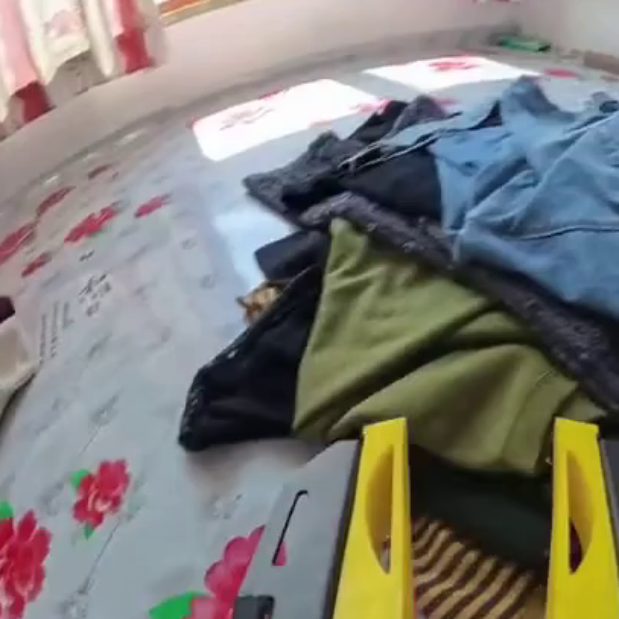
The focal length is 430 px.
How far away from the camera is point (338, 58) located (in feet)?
5.845

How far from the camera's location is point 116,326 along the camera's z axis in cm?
67.0

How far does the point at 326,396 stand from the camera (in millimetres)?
356

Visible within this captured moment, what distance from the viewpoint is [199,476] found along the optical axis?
1.362 ft

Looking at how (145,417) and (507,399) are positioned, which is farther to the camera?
(145,417)

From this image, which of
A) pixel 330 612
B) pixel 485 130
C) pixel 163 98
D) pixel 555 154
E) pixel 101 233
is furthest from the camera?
pixel 163 98

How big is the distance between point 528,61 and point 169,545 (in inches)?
77.86

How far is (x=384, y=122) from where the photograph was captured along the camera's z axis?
94.9 cm

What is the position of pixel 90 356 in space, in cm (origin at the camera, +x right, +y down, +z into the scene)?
(-33.8, 5.2, 63.7)

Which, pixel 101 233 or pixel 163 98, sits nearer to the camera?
pixel 101 233

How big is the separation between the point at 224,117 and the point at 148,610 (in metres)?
1.440

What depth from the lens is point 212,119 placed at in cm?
146.8

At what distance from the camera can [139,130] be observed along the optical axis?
5.297ft

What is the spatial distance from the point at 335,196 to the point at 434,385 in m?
0.331

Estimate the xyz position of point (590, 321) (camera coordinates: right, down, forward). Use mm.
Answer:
(192, -1, 256)

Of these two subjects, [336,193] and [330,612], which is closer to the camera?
[330,612]

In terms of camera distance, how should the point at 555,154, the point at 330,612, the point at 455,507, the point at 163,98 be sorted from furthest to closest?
1. the point at 163,98
2. the point at 555,154
3. the point at 455,507
4. the point at 330,612

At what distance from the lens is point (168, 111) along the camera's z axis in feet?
5.327

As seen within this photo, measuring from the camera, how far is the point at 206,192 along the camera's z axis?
3.144ft

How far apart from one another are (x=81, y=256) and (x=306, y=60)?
1292mm

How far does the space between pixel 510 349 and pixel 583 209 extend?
132 millimetres

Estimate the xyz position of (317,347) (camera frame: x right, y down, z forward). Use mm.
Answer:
(7, 35, 409)

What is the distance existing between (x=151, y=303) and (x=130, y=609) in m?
0.451
